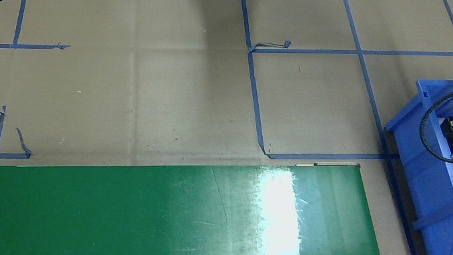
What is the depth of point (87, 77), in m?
0.935
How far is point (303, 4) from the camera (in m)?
1.051
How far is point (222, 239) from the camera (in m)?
0.720
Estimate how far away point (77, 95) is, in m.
0.910
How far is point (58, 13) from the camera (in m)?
1.009
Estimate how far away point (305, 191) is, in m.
0.770
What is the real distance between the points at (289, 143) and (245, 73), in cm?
17.0
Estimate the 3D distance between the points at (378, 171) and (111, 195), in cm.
49.6
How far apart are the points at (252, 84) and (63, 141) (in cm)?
39.0
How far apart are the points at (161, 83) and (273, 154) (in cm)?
25.7
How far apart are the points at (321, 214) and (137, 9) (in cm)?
56.5
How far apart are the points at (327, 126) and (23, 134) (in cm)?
58.0
